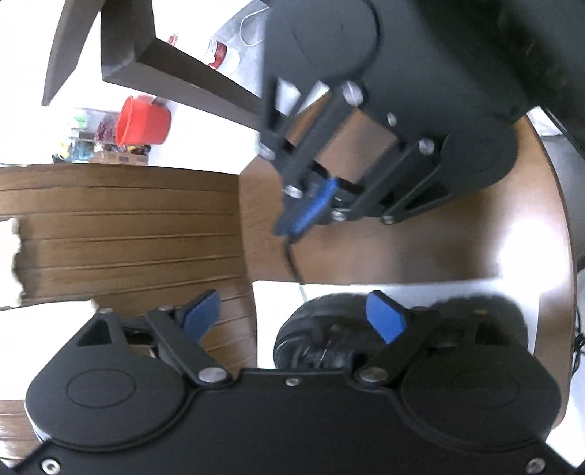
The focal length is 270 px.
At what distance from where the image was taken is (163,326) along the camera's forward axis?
0.083 m

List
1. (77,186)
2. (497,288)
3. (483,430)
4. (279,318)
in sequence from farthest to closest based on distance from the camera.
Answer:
1. (279,318)
2. (77,186)
3. (497,288)
4. (483,430)

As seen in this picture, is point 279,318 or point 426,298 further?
point 279,318

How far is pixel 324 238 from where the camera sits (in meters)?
0.302

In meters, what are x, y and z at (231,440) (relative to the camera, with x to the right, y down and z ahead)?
(-0.011, 0.037, 0.038)

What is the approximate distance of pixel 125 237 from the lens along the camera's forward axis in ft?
0.924

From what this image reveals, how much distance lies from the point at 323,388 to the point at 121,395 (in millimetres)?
45

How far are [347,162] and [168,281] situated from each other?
251 mm

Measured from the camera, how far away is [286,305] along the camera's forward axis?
1.138 feet

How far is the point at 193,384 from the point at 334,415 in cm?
3.4

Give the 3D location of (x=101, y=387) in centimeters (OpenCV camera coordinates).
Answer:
(-4.4, 3.5, 4.4)

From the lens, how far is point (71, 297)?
0.755 ft

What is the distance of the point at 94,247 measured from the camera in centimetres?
25.6

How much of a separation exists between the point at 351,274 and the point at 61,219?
0.333 m

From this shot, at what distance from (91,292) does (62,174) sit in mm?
145

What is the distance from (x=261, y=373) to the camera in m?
0.062

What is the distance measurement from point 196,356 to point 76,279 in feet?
0.914

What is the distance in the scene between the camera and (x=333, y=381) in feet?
0.190

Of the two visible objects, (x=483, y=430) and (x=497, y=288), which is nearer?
(x=483, y=430)

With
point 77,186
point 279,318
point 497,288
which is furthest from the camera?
point 279,318

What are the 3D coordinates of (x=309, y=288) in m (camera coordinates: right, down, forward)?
(0.017, 0.064, 0.319)

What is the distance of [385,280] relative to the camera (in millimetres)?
248

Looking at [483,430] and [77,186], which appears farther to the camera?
[77,186]
